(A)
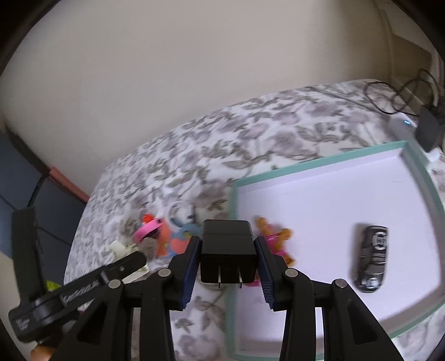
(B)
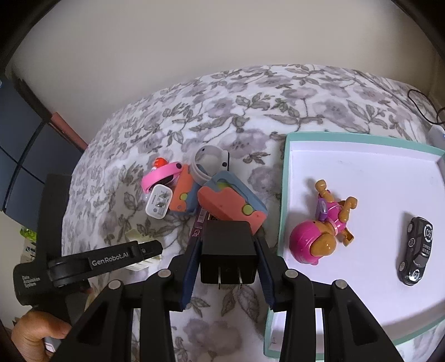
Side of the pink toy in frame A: left.
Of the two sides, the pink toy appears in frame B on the right.
